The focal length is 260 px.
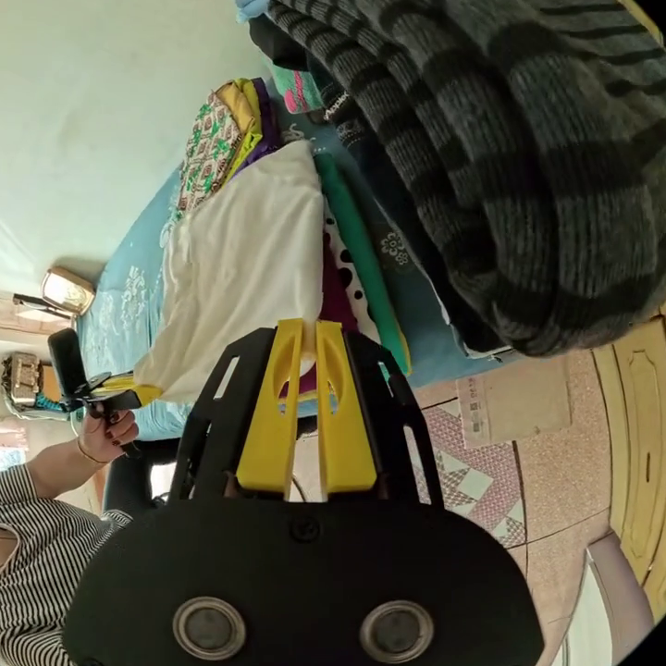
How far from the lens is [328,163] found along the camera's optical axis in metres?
0.46

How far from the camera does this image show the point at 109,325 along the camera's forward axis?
1165 mm

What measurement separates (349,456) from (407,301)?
1.251ft

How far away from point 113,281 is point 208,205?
1.35m

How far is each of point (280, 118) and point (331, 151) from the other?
29.8cm

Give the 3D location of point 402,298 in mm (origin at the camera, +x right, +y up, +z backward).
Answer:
(117, 57, -421)

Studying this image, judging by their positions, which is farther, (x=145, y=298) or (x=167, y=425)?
(x=145, y=298)

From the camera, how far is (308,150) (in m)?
0.38

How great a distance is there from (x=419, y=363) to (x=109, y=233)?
179.1cm

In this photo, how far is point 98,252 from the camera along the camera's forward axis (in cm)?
121.1

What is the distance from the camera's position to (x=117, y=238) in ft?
3.91

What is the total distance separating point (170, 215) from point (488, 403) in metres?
1.52

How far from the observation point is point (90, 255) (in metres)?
1.20

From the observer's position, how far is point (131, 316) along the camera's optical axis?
3.258 feet

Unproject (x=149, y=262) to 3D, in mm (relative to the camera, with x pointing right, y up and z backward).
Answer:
(-829, 323, -960)

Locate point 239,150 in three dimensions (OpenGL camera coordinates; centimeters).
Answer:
(-22.5, 45.8, -52.2)

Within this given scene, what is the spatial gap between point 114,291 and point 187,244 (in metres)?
1.26

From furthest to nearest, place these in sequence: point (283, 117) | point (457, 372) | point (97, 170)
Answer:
1. point (97, 170)
2. point (283, 117)
3. point (457, 372)

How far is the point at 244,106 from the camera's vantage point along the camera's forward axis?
499mm

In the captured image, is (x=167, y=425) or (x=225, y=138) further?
(x=167, y=425)

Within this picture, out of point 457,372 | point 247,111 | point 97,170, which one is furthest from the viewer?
point 97,170

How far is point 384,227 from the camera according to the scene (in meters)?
0.45

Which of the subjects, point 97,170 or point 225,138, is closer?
point 225,138
